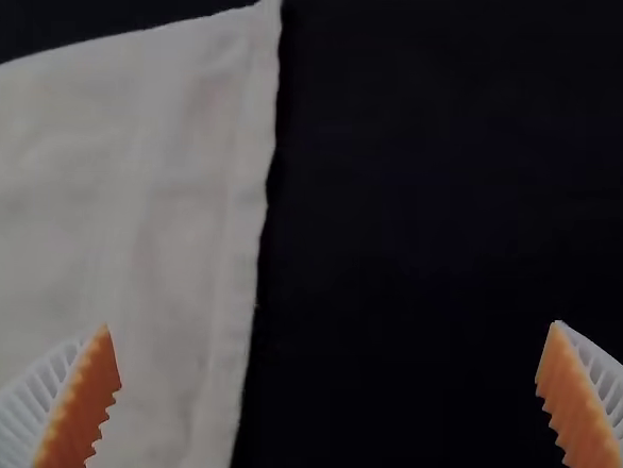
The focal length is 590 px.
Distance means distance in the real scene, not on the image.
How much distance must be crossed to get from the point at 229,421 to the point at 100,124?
18.0cm

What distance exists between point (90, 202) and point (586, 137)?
0.806 feet

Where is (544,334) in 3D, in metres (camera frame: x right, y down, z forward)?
(0.091, 0.039, 0.210)

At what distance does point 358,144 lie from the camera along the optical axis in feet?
0.890

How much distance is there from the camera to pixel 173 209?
0.269 metres

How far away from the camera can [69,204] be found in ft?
0.939

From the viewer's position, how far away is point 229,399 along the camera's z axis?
0.738 ft

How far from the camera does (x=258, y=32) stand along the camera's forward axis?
308mm

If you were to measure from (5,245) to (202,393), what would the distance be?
0.151 m

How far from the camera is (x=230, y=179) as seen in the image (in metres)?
0.271

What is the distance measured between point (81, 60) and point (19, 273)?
147mm

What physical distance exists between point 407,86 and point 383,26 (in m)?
0.045

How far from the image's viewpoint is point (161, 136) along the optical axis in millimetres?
291

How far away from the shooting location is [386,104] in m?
0.276

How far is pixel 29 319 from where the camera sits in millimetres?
261

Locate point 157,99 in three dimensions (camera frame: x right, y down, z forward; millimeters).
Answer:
(-84, -74, 303)

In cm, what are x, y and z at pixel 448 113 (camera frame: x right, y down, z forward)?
(6.4, -5.7, 26.5)

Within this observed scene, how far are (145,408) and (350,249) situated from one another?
110mm
